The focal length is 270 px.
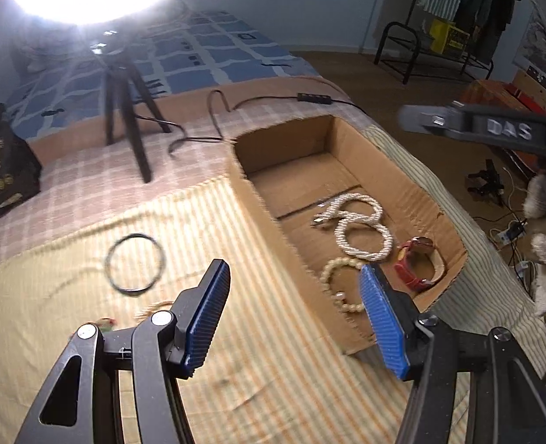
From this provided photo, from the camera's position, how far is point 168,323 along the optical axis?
0.075m

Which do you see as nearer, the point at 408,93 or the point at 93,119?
the point at 93,119

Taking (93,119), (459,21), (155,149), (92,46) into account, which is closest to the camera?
(92,46)

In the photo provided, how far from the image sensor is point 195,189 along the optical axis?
0.322 metres

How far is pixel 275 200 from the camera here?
31.7 centimetres

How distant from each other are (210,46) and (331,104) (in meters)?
0.492

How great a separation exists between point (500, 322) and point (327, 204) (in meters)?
0.283

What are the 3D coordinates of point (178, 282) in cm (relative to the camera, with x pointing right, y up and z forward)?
(-9.4, -6.1, 25.2)

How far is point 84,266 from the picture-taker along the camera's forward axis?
24.2 centimetres

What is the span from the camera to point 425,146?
1.039 metres

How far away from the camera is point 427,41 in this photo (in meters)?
1.346

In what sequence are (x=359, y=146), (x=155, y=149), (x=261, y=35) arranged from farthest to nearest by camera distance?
(x=261, y=35) > (x=155, y=149) > (x=359, y=146)

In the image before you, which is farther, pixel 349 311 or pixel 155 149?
pixel 155 149

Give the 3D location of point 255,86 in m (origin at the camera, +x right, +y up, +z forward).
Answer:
(-0.039, 0.272, 0.498)

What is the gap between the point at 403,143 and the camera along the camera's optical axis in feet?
3.372

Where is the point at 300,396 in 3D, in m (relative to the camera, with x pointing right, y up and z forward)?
(0.021, -0.152, 0.199)

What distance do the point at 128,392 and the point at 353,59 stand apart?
205.9 centimetres

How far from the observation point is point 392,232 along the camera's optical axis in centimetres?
30.3

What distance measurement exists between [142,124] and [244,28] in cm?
77.0

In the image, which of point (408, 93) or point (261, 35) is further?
point (408, 93)

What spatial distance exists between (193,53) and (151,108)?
446 mm

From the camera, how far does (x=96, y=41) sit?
21.1 cm

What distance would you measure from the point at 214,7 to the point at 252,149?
4.528ft
